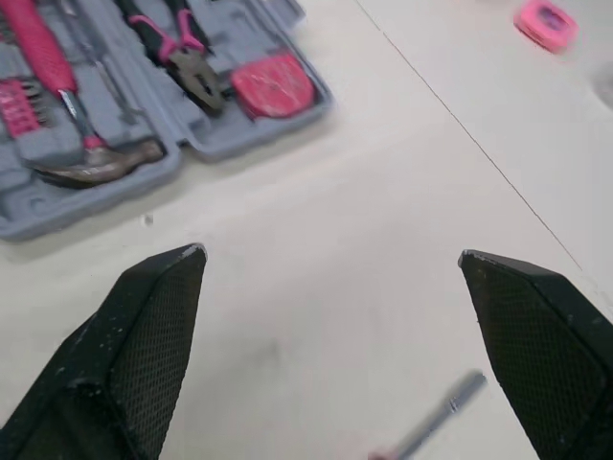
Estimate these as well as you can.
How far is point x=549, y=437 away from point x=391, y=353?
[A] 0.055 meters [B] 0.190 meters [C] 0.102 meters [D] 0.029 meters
B
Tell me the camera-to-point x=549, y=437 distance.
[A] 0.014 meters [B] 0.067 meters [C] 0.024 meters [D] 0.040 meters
B
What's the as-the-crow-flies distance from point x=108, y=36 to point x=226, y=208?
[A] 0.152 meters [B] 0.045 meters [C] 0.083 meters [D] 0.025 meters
A
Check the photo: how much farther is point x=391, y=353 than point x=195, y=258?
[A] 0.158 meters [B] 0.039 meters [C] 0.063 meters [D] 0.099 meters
A
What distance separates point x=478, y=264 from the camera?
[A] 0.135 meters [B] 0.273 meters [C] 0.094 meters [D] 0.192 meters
C
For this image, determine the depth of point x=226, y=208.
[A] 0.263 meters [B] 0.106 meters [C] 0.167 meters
A
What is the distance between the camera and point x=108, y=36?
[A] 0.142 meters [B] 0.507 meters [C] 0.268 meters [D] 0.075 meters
C
